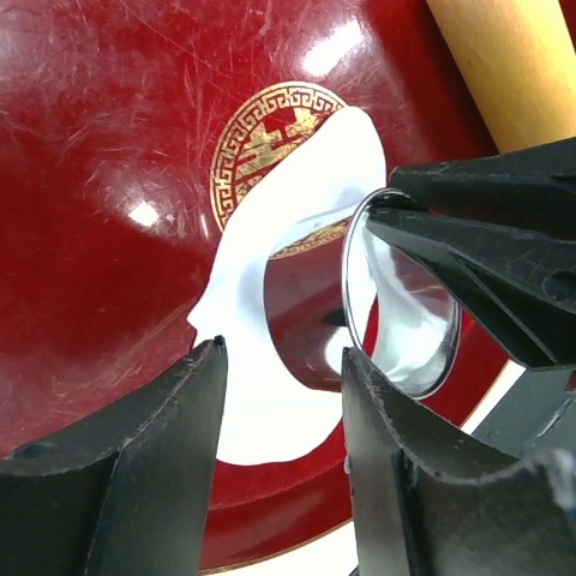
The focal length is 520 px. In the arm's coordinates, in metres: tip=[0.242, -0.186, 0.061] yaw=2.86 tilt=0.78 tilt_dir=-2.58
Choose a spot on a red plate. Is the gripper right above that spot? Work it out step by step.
Red plate: pixel (39, 138)
Where the gripper would land: (205, 299)
Error right in the picture ≈ -0.048 m
Error up in the picture ≈ 0.059 m
Picture right, in the arm's axes = (cos(yaw), sin(yaw)) = (cos(2.86), sin(2.86)) = (-0.961, 0.278)
Picture up, in the arm's axes = (-sin(yaw), cos(yaw)) = (-0.278, -0.961)
Move = error right × picture right + error up × picture up = -0.048 × (-0.961, 0.278) + 0.059 × (-0.278, -0.961) = (0.030, -0.070) m
Goal = tip + move = (0.242, -0.186) + (0.030, -0.070) = (0.272, -0.256) m
Distance to move = √(0.030² + (-0.070)²) = 0.076 m
Lined up (within 0.02 m)? 0.076 ≥ 0.02, so no
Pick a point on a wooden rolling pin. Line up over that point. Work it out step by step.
Wooden rolling pin: pixel (505, 35)
Where the gripper would land: (205, 299)
Error right in the picture ≈ 0.108 m
Error up in the picture ≈ 0.093 m
Picture right, in the arm's axes = (cos(yaw), sin(yaw)) = (cos(2.86), sin(2.86)) = (-0.961, 0.278)
Picture up, in the arm's axes = (-sin(yaw), cos(yaw)) = (-0.278, -0.961)
Move = error right × picture right + error up × picture up = 0.108 × (-0.961, 0.278) + 0.093 × (-0.278, -0.961) = (-0.130, -0.059) m
Goal = tip + move = (0.242, -0.186) + (-0.130, -0.059) = (0.112, -0.245) m
Distance to move = √((-0.130)² + (-0.059)²) = 0.143 m
Lined up already (within 0.02 m)? 0.143 ≥ 0.02, so no
